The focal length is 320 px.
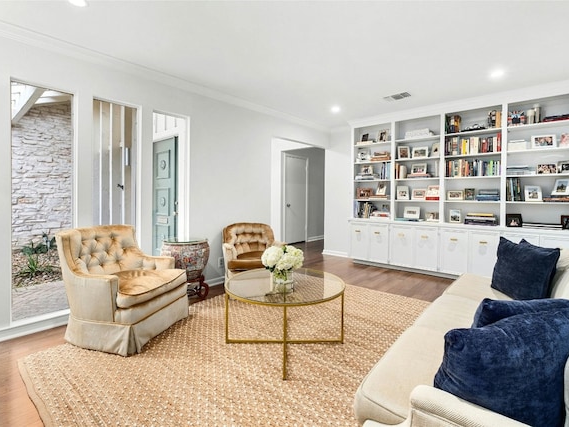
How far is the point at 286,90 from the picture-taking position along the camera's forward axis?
3.90 meters

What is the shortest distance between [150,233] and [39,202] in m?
1.02

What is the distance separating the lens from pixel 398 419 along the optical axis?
3.65ft

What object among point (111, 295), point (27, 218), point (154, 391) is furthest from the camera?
point (27, 218)

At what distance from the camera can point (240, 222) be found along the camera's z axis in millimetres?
4376

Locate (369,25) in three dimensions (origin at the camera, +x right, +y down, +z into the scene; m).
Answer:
(0.65, -1.44, 2.43)

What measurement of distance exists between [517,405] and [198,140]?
3.67m

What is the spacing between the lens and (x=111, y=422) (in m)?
1.58

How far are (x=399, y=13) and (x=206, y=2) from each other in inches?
53.6

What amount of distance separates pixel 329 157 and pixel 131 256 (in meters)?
4.17

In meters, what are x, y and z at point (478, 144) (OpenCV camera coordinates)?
(2.64, -0.94, 4.30)

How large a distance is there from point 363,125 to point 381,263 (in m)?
2.31

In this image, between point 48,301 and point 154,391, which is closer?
point 154,391

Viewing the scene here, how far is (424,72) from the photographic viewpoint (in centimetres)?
333

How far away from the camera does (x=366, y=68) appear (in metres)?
3.22

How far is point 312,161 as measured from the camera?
761 centimetres

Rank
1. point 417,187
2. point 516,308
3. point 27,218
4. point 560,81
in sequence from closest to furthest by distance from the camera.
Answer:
point 516,308
point 27,218
point 560,81
point 417,187

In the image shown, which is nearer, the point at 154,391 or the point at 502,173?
the point at 154,391

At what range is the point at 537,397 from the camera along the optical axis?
0.89 meters

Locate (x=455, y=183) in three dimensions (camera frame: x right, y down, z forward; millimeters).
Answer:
(2530, -443, 4684)

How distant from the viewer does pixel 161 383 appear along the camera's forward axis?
191cm

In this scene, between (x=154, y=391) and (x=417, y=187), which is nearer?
(x=154, y=391)

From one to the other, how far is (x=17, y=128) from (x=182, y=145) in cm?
154
